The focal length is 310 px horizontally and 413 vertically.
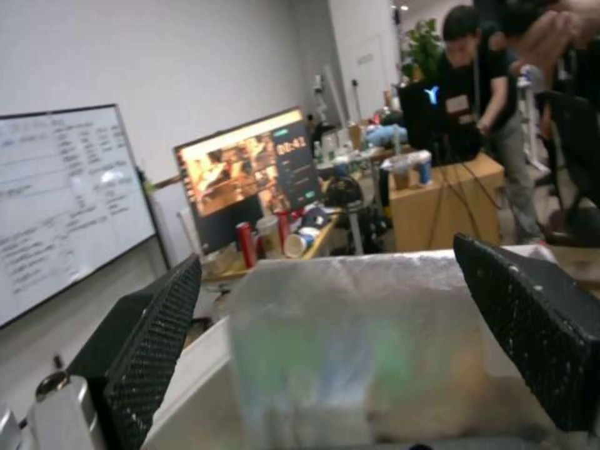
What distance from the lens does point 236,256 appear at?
141.2 cm

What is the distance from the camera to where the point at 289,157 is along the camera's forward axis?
4.593ft

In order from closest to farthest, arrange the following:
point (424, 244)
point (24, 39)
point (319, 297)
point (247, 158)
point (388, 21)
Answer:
point (319, 297) < point (247, 158) < point (424, 244) < point (24, 39) < point (388, 21)

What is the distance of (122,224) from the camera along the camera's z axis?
2.404m

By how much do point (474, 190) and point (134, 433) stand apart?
1.568 meters

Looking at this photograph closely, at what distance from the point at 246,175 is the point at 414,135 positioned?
875mm

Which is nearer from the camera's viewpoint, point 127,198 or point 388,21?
point 127,198

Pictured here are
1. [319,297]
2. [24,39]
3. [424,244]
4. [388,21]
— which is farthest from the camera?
[388,21]

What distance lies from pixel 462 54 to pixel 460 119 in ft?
0.732

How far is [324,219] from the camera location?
57.57 inches

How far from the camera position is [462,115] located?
4.734ft

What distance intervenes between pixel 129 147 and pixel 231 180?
5.397ft

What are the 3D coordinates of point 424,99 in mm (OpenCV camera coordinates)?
(622, -479, 1490)

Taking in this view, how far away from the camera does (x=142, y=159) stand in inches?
105.24

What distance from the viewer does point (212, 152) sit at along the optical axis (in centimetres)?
128.1

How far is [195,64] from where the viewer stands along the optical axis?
11.101ft

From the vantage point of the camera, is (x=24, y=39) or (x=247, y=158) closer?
(x=247, y=158)

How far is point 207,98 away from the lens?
350.7 cm

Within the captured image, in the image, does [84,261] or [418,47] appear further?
[418,47]

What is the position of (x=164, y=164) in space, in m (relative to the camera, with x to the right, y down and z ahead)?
(-1.265, -0.455, 2.884)

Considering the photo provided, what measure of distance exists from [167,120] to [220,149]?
198.8 centimetres

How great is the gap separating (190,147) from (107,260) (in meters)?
1.476

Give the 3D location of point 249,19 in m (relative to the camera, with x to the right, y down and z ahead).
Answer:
(-0.719, -2.316, 4.470)
